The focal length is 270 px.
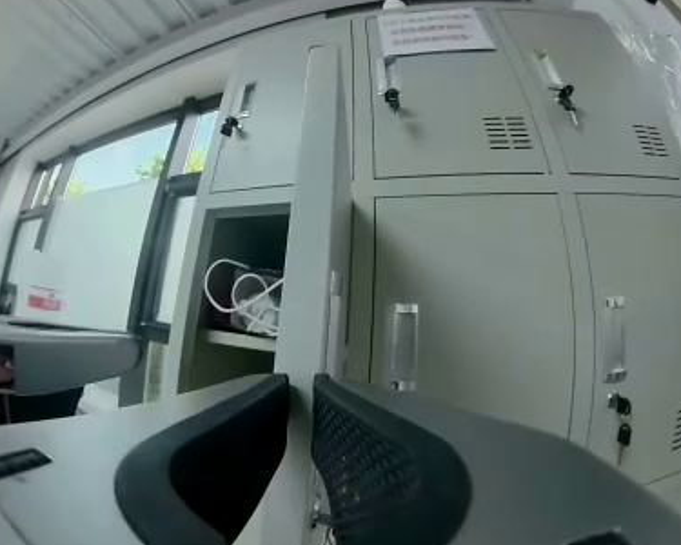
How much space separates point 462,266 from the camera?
33.8 centimetres

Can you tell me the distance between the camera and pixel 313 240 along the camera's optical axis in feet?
0.39

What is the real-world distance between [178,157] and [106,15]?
3.771ft

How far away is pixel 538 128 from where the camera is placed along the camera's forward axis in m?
0.34

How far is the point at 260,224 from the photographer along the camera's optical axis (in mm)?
525

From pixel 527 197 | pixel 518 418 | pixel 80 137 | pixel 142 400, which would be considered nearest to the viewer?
pixel 518 418

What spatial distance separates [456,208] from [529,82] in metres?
0.28

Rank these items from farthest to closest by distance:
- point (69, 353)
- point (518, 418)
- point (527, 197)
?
1. point (527, 197)
2. point (518, 418)
3. point (69, 353)

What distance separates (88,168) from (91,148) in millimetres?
230

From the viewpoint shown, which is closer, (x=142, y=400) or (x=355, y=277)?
(x=355, y=277)

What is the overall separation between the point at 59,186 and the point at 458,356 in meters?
3.25

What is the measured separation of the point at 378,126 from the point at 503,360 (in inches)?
14.57

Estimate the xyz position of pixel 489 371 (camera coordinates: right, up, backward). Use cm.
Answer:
(17.8, -12.0, -31.1)

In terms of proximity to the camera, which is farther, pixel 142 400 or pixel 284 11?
pixel 142 400

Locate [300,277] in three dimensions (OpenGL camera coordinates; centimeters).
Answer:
(-1.7, -0.2, -11.6)

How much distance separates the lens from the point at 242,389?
0.10m

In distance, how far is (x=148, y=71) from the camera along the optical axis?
1270 mm

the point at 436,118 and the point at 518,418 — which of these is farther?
the point at 436,118

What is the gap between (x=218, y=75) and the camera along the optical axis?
131.8 cm

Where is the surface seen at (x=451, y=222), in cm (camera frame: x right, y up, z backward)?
(14.6, 6.3, -35.0)

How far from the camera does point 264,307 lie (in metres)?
0.38

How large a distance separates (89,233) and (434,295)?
229.1 cm

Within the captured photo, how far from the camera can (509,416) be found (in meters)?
0.30
